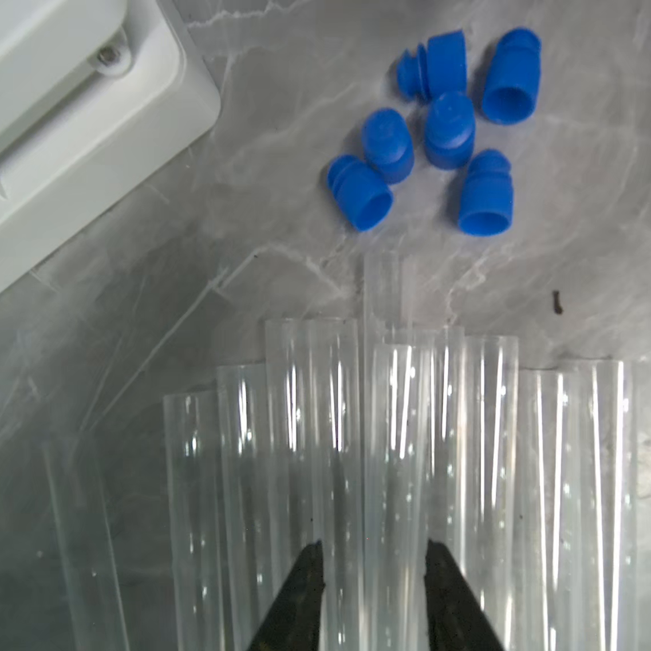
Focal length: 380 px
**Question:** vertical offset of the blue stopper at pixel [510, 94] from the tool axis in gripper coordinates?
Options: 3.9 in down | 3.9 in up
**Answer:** 3.9 in up

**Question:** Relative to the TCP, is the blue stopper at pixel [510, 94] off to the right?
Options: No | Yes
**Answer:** Yes

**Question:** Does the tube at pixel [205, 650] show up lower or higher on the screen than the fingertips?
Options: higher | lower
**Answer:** lower

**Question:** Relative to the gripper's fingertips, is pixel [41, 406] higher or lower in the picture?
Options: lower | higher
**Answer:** higher

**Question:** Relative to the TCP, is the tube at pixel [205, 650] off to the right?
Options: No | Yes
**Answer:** No

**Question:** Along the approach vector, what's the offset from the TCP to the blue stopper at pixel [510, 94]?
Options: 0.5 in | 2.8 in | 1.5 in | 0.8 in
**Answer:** 2.8 in

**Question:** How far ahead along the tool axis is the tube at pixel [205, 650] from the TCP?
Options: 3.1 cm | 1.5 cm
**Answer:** 1.5 cm

